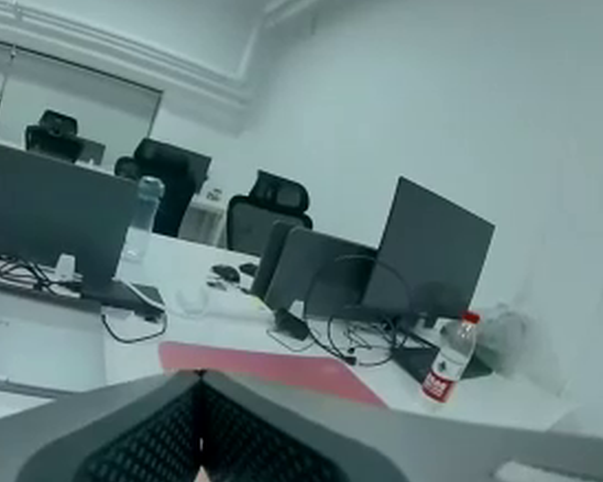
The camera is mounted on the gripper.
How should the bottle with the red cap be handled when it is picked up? Grasp it gently around the body and keep it upright, taking care not to squeeze it or snag the nearby cables.
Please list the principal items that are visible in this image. Monitors, office chairs, bottles, cables, desk, pink mat
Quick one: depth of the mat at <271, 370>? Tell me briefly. 64 cm, roughly.
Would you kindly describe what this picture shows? The picture shows a tilted view of an office with white desks holding dark monitors, cables, bottles and a pinkish-red mat, with black office chairs behind them and a gripper at the lower edge.
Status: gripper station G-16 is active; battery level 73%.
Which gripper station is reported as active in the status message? G-16
